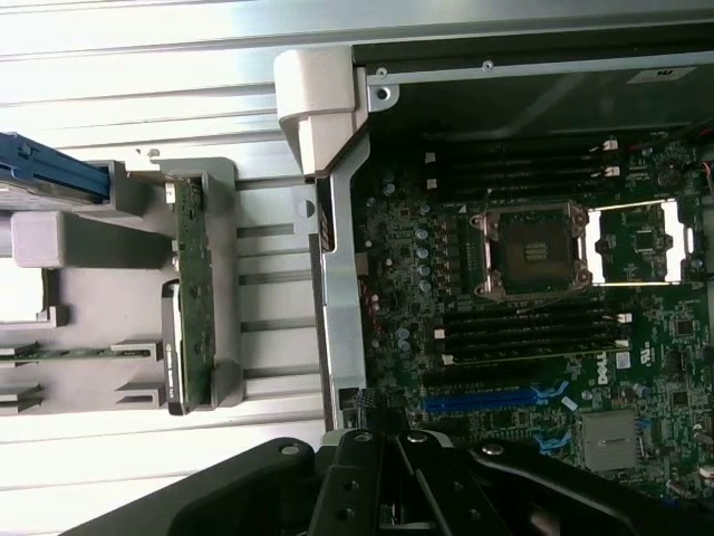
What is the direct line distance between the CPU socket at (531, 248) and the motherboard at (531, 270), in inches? 0.7 inches
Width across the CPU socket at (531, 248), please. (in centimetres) 8.4 centimetres
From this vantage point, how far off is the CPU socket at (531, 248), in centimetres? 35.2 centimetres
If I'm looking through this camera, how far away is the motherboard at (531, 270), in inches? 13.9 inches
